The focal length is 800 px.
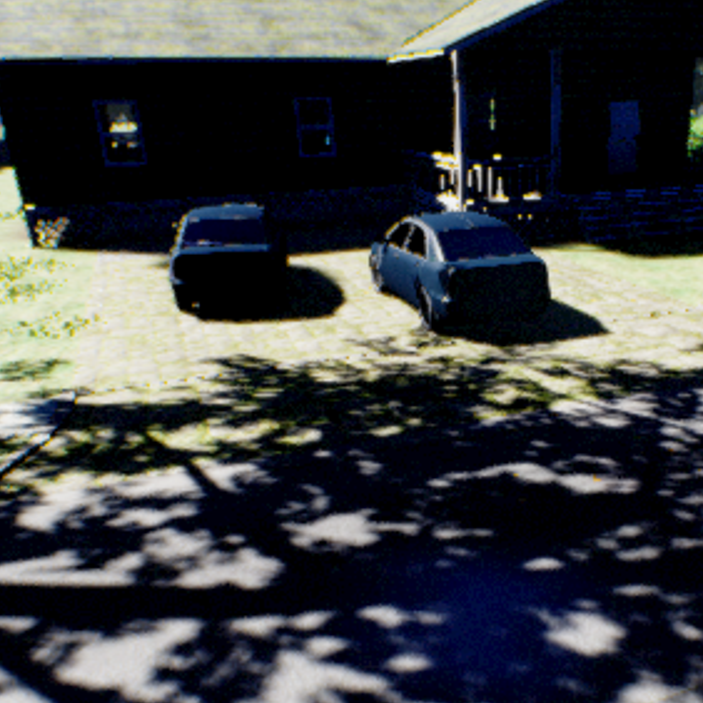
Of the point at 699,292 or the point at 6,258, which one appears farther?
the point at 6,258

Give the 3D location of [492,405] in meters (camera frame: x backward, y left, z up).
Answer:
(-9.54, -1.75, -0.68)

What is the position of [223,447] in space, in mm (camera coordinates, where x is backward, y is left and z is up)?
(-9071, 1330, -1098)

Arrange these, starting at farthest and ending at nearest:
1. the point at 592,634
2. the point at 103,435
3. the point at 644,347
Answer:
the point at 644,347
the point at 103,435
the point at 592,634

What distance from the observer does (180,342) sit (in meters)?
13.4

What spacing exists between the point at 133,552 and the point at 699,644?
15.4 feet

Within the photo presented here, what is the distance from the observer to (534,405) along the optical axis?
9.44 meters

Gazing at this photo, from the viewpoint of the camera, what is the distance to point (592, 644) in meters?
5.16

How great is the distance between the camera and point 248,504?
7.72 meters

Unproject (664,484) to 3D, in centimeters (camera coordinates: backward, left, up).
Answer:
(-724, -304, -130)

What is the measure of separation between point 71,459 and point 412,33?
1885cm

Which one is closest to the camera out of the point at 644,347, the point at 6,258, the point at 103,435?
the point at 103,435

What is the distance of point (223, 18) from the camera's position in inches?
950

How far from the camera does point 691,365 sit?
34.0ft

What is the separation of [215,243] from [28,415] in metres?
5.36

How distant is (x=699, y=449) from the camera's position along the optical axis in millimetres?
7875

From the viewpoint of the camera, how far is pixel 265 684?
17.1 feet

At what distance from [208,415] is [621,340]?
239 inches

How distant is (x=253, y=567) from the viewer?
6.64 m

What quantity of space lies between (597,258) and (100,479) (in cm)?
1294

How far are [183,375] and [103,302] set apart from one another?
540 cm

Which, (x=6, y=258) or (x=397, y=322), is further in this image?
(x=6, y=258)

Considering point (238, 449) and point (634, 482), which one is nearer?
point (634, 482)
